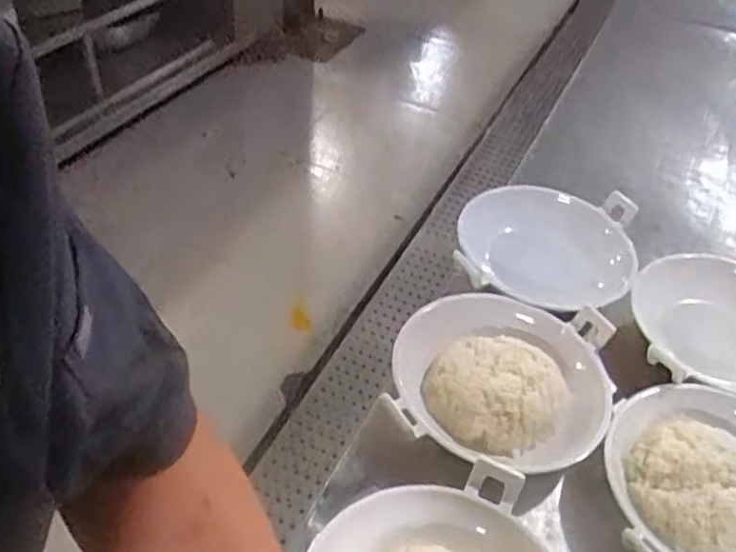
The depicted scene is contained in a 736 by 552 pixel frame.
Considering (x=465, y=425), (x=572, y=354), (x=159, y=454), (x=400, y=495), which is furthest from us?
(x=572, y=354)

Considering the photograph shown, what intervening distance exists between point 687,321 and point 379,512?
60.7 cm

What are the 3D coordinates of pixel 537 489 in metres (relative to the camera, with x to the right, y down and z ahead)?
(0.170, 0.214, 0.692)

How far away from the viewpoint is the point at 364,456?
772mm

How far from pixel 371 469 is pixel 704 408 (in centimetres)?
41.5

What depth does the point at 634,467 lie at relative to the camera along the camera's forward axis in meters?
0.778

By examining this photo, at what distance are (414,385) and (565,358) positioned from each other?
19.5 centimetres

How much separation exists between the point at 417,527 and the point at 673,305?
573mm

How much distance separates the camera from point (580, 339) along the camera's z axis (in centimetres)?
90.8

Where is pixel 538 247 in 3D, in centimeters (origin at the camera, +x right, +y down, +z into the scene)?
(27.6, -4.5, 112.1)

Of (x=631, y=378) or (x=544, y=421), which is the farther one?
(x=631, y=378)

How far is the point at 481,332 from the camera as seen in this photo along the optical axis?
92.6 cm

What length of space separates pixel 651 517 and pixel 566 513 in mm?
104

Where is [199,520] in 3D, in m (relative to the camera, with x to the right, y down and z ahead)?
(-0.091, 0.132, 0.382)

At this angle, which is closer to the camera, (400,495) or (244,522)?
(244,522)

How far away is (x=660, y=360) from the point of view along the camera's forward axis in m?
0.892

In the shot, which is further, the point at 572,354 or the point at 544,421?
the point at 572,354

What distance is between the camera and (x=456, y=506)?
2.260 feet

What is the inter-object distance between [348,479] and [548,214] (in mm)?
557

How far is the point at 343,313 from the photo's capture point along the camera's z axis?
234.0cm

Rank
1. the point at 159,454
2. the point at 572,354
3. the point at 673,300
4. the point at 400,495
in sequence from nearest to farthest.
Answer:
the point at 159,454, the point at 400,495, the point at 572,354, the point at 673,300

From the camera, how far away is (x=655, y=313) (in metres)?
1.050

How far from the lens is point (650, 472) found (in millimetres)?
765
